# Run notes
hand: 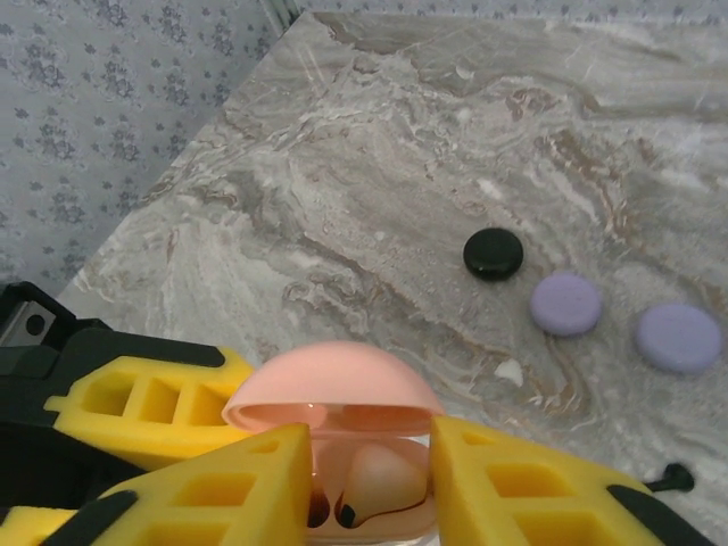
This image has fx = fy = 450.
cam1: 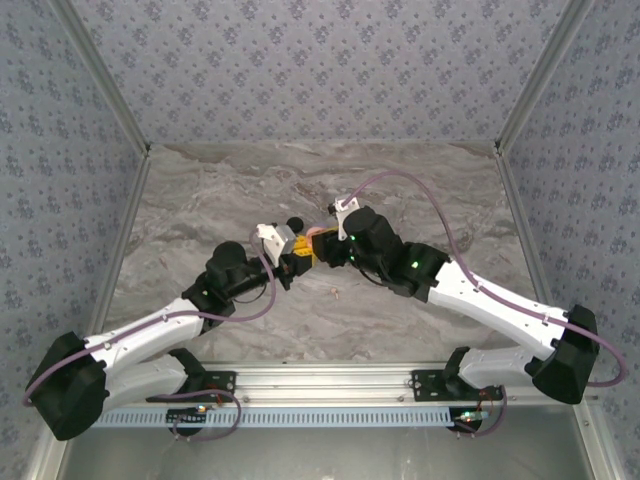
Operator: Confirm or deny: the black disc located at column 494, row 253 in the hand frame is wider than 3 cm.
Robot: Yes.
